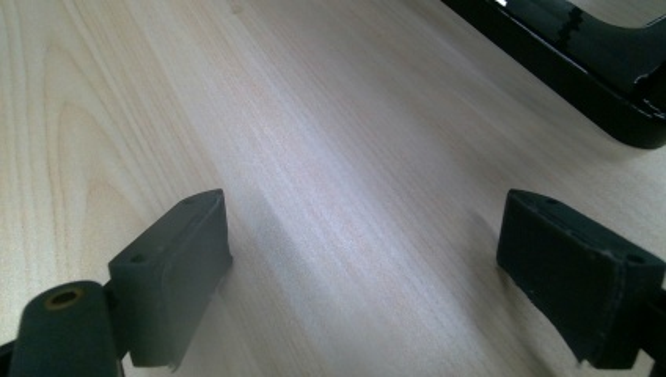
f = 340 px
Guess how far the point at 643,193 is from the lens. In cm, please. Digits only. 11.0
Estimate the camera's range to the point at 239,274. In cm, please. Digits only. 10.1
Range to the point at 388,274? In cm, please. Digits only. 10.0
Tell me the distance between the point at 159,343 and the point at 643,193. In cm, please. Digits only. 14.4
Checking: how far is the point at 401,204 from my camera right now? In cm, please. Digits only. 11.0
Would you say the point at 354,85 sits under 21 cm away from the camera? yes
